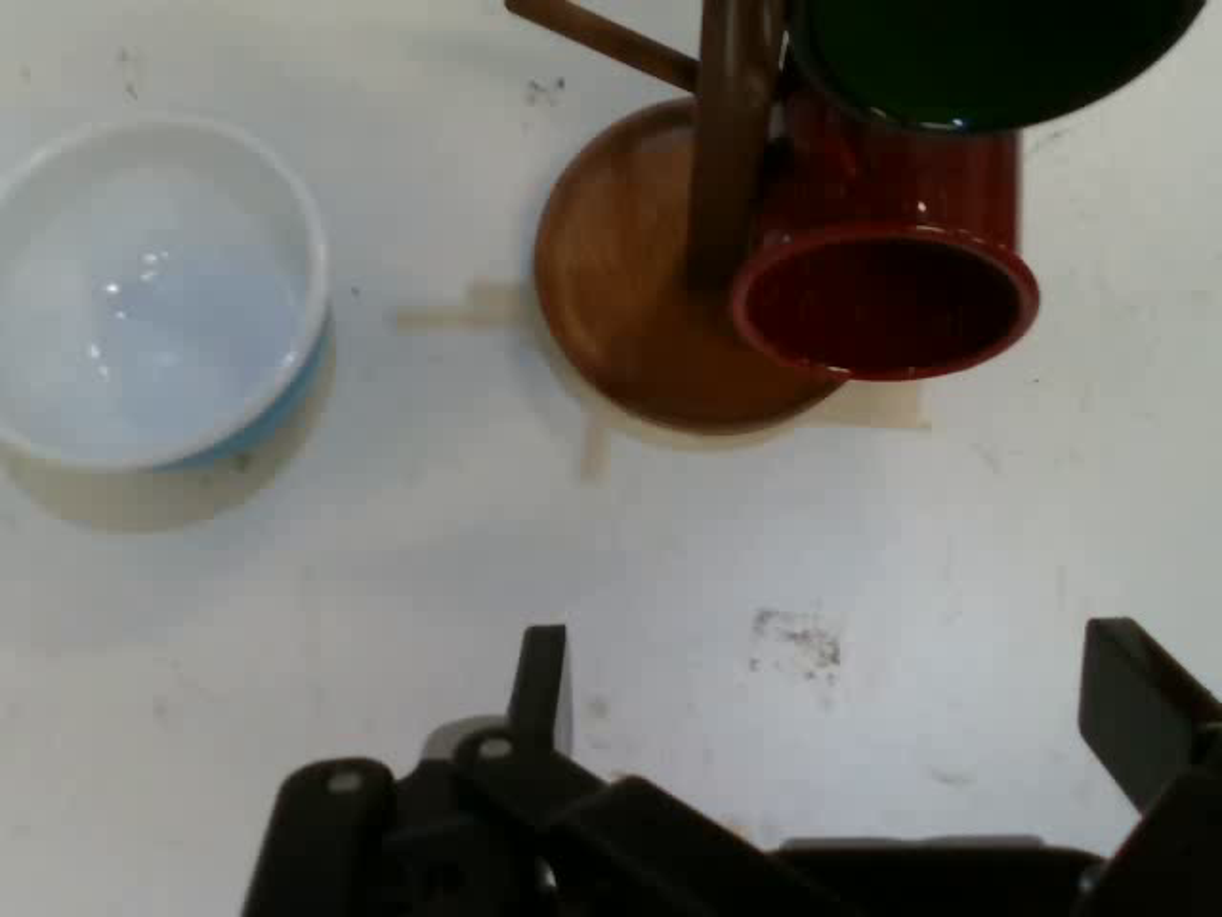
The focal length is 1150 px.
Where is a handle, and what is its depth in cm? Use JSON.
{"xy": [592, 29], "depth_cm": 34.7}
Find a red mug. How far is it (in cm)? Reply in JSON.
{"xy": [888, 276], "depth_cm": 43.6}
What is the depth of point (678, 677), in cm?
44.4
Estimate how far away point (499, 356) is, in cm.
48.6
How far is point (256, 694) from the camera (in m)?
0.454
